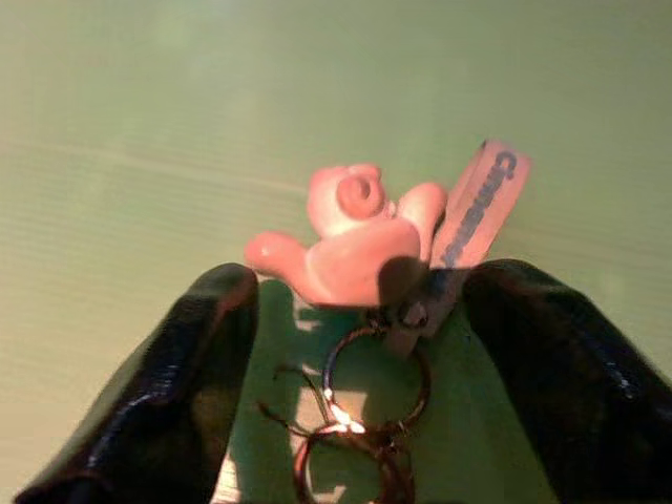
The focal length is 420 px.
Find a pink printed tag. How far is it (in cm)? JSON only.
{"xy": [479, 202], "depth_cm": 10.7}
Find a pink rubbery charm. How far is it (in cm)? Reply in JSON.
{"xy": [348, 240], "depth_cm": 9.4}
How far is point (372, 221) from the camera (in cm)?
9.7
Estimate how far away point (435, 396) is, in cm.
10.4
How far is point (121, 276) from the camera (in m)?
0.117
